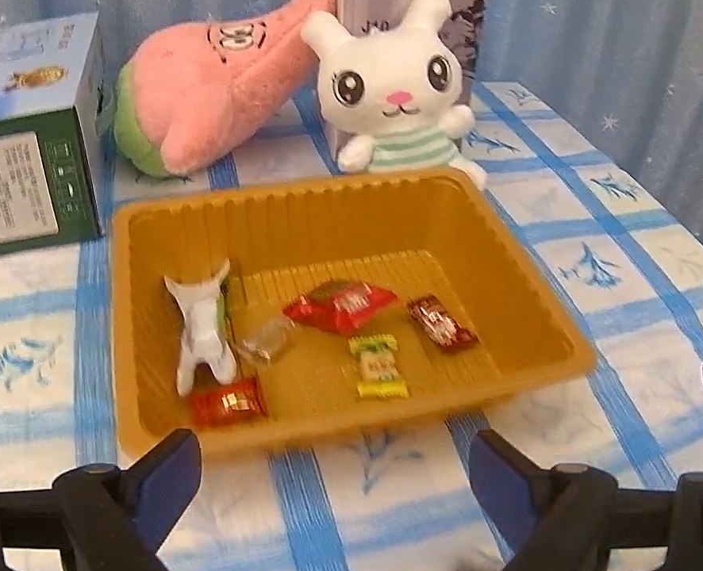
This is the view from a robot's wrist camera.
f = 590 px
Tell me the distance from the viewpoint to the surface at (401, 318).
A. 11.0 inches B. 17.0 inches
B.

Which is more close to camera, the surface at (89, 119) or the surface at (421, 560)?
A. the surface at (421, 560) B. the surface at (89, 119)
A.

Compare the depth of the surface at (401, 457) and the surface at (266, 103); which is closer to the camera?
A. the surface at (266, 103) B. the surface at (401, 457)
B.

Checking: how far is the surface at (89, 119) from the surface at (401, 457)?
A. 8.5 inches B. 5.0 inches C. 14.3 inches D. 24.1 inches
C.

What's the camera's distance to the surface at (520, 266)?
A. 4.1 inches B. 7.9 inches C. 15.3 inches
C.

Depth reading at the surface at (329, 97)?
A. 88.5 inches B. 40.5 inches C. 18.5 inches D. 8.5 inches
C.

